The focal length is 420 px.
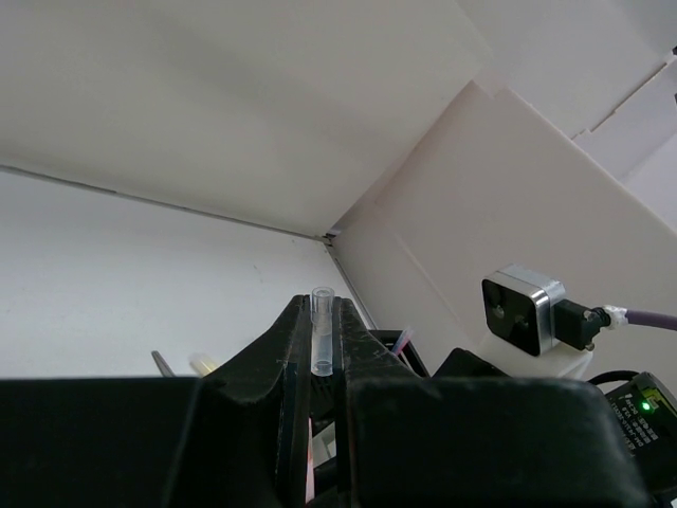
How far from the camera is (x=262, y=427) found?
0.048 meters

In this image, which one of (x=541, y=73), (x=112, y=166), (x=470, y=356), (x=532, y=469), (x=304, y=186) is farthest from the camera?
(x=541, y=73)

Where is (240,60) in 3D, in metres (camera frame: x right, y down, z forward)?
(-0.149, -0.295, 0.609)

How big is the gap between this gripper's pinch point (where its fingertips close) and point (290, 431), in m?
0.080

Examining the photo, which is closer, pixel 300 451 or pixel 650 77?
pixel 300 451

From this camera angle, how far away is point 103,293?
532 millimetres

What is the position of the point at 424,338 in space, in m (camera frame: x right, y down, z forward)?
(0.186, 0.174, 0.926)

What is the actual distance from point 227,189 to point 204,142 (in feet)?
0.403

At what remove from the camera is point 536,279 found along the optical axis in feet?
0.767

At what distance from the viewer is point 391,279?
1002 millimetres

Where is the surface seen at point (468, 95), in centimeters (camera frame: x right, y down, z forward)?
(27.4, -35.6, 89.2)

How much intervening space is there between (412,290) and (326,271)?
20.4cm

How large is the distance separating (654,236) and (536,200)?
198 mm

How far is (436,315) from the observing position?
91.9 cm

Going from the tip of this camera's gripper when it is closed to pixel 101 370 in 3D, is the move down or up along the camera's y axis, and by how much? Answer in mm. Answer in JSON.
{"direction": "down", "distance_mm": 109}

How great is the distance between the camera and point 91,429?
32 mm

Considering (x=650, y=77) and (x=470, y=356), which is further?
(x=650, y=77)

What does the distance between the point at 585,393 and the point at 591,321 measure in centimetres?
20.8

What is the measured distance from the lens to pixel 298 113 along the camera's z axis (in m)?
0.731

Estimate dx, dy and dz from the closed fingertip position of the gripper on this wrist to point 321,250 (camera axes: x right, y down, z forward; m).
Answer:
(-0.044, -0.040, 0.860)

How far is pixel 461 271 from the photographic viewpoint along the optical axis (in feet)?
2.920

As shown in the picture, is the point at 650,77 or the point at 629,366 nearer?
the point at 629,366

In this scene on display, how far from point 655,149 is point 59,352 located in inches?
79.50

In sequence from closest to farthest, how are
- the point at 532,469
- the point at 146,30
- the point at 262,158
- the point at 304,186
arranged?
the point at 532,469 < the point at 146,30 < the point at 262,158 < the point at 304,186

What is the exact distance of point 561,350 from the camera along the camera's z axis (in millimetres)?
228

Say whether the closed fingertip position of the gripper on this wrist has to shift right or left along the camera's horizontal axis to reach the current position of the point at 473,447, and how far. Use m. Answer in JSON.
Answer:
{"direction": "right", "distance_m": 0.016}

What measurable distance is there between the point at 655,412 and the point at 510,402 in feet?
0.851
